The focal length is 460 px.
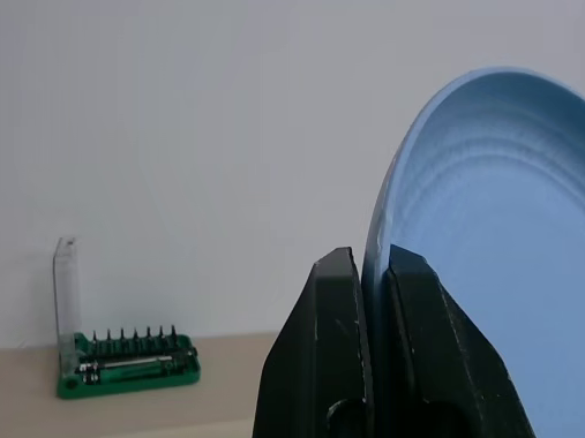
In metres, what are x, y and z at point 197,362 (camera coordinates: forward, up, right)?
(0.583, -0.181, -0.118)

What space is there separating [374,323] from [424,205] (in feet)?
0.188

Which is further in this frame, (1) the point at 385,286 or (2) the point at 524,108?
(2) the point at 524,108

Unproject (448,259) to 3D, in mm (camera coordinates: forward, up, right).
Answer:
(130, -12, 45)

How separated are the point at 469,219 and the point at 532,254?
3.5 cm

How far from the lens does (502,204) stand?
0.497ft

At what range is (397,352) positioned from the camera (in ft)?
0.220

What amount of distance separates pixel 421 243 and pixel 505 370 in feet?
0.209

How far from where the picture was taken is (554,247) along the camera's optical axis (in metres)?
0.164

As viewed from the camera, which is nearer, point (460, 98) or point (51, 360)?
point (460, 98)

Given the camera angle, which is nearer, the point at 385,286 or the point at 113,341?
the point at 385,286

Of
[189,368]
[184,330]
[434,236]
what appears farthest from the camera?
[184,330]

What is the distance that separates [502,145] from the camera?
6.04 inches

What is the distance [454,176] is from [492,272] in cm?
3.3

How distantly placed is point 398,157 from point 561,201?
10.0 cm

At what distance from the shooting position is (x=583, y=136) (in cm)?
17.2

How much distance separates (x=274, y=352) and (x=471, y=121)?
10.8cm

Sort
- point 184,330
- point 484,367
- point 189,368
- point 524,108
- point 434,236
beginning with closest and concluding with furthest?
1. point 484,367
2. point 434,236
3. point 524,108
4. point 189,368
5. point 184,330

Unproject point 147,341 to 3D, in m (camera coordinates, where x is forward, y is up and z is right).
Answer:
(0.610, -0.162, -0.190)

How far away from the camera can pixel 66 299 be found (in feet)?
1.878

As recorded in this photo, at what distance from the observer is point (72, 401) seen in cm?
50.5

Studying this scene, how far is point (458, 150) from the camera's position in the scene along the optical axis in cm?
14.0

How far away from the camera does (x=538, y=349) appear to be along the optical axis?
142mm
